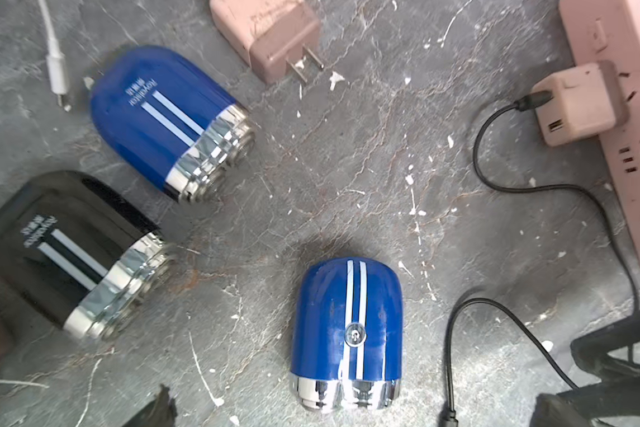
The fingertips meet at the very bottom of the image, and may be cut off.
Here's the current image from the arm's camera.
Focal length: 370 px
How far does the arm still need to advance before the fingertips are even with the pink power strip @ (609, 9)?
About 7.8 inches.

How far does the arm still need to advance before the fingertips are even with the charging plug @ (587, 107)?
About 6.5 inches.

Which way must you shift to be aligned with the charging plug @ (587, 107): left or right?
Right, that's it.

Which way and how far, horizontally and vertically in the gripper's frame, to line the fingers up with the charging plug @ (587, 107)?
To center the charging plug @ (587, 107) on the tool axis, the gripper moves 5.6 inches to the right and 1.5 inches up.

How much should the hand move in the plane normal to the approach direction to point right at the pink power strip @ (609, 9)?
Move the gripper 6.3 inches to the right and 3.4 inches up.

